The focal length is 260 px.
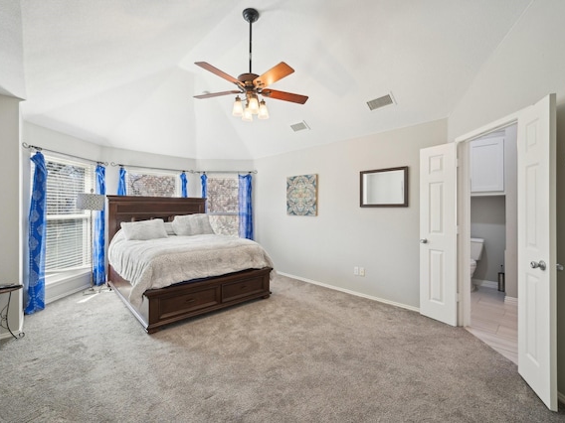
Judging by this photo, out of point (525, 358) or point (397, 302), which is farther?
point (397, 302)

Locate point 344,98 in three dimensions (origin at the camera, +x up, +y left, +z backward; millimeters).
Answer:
(1491, -828, -3435)

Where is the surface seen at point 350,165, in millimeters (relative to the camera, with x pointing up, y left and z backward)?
(722, -1071, -4057)

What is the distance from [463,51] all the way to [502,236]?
3.18m

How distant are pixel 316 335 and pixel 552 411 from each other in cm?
175

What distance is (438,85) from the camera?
283 cm

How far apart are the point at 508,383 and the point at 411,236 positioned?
1.76m

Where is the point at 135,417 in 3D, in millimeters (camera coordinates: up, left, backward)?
(-1286, 911, -1659)

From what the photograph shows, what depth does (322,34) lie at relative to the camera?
2.66 meters

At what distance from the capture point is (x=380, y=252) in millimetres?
3696

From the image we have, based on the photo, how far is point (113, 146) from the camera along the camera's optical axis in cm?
483

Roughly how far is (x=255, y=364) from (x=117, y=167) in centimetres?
440

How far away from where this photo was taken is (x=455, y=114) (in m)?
2.96

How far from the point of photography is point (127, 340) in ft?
8.73

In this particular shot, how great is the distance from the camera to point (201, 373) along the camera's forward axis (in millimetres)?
2097

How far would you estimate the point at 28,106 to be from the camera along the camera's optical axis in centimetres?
316

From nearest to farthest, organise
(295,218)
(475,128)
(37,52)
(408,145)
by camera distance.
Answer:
(37,52) → (475,128) → (408,145) → (295,218)

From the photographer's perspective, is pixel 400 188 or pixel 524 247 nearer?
pixel 524 247

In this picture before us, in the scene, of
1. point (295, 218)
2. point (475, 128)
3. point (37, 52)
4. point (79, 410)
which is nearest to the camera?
point (79, 410)

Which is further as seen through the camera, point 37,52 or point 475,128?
point 475,128

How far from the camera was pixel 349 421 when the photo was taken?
1.60m

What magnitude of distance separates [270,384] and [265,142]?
407cm

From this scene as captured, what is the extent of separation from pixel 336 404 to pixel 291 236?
11.1 ft
